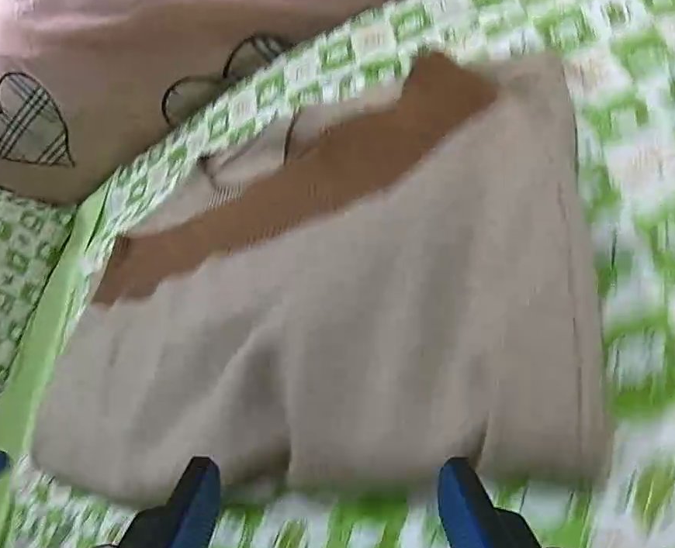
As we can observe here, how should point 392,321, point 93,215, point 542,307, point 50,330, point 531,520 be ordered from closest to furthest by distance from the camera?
point 531,520, point 542,307, point 392,321, point 50,330, point 93,215

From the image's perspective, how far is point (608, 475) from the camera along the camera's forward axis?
0.128m

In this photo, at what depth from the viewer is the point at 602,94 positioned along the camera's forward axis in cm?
23.6

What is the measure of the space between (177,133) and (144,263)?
23.8 cm

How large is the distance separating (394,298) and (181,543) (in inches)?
5.80

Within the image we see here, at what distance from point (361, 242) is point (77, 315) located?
44.8 cm

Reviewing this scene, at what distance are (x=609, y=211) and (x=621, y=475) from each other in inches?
4.72

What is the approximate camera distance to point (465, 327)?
192mm

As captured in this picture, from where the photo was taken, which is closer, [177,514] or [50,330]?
[177,514]

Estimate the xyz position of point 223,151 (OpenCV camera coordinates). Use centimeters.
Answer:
(-11.1, -12.4, 45.6)

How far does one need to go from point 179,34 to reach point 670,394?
0.556m

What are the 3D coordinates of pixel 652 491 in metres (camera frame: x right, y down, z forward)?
(0.099, 0.063, 0.113)

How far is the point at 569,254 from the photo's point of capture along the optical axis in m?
0.179

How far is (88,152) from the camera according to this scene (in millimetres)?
641

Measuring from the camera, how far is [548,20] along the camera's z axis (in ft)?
0.924

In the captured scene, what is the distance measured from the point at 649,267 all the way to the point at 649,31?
18.4cm

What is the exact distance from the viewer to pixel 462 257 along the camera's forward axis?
8.43 inches

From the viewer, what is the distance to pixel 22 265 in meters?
0.670

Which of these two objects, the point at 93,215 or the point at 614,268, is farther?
the point at 93,215

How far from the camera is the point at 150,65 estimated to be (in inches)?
20.39

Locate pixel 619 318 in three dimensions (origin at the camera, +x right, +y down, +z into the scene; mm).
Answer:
(110, 13, 163)

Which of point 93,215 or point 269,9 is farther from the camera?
point 93,215

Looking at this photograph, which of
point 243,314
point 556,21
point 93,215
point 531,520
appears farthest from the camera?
point 93,215
